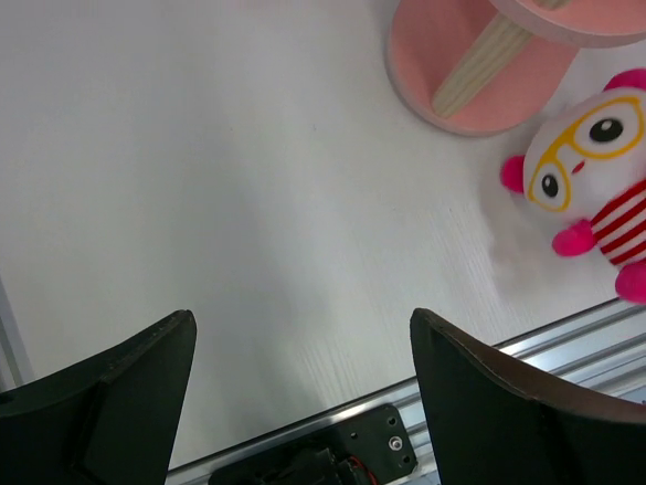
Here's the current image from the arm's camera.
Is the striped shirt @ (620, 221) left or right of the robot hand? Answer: right
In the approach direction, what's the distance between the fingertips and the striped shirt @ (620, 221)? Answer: 16.5 cm
